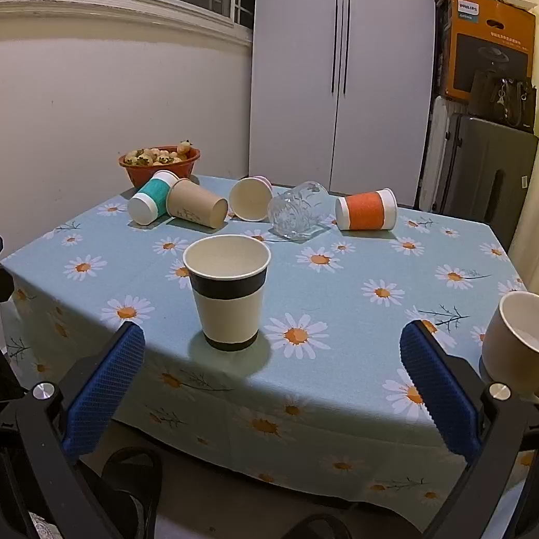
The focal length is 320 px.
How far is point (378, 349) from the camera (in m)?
0.289
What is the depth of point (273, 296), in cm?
36.6
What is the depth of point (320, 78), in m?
1.564
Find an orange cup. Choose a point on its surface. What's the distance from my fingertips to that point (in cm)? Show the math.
Where the fingertips would meet: pixel (272, 325), depth ≈ 12.9 cm
Orange cup: pixel (367, 209), depth ≈ 49.5 cm
Ahead = object depth − fingertip depth = 49.5 − 12.9 = 36.6 cm
Right of the fingertips ≈ 15.6 cm
Down from the fingertips ≈ -8.1 cm
Distance = √(ahead² + right² + down²) = √(36.6² + 15.6² + (-8.1)²) = 40.6 cm
